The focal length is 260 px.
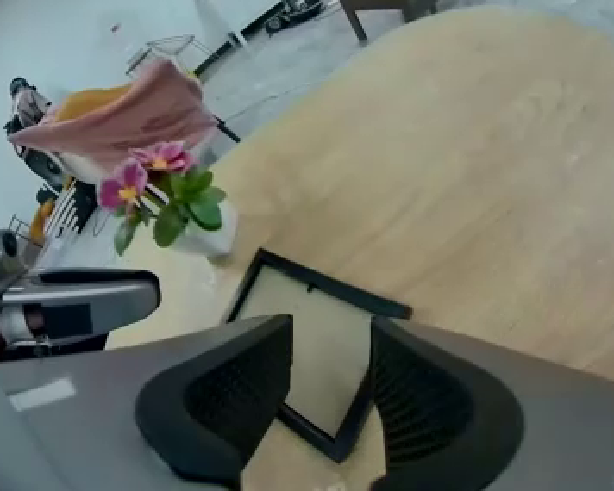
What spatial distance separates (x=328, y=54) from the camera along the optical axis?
1341mm

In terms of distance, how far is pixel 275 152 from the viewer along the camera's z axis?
33.5cm

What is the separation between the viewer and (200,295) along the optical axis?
0.30 meters

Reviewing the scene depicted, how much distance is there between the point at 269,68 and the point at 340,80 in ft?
5.88

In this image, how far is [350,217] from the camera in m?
0.23

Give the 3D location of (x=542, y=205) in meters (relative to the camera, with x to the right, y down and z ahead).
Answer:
(0.171, -0.022, 0.145)

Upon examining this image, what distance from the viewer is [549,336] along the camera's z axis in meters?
0.12

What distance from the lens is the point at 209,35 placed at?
2.57m

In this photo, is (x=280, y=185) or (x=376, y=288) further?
(x=280, y=185)

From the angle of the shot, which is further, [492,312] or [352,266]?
[352,266]

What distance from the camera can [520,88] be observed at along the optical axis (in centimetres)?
18.1

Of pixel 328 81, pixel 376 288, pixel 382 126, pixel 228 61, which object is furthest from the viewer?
pixel 228 61

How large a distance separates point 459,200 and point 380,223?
0.223 feet

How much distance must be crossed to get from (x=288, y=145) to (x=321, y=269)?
185 mm

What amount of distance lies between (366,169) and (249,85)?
1.96 metres

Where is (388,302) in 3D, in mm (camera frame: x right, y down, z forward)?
(56, 40, 176)

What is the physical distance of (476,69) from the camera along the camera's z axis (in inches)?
8.50

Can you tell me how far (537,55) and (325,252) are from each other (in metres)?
0.33

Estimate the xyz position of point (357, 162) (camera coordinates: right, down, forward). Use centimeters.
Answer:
(5.2, -8.4, 25.3)

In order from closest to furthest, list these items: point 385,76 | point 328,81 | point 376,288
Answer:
point 376,288, point 385,76, point 328,81

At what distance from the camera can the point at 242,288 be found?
247mm

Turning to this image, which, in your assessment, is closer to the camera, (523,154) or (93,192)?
(523,154)

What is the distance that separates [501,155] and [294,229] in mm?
204
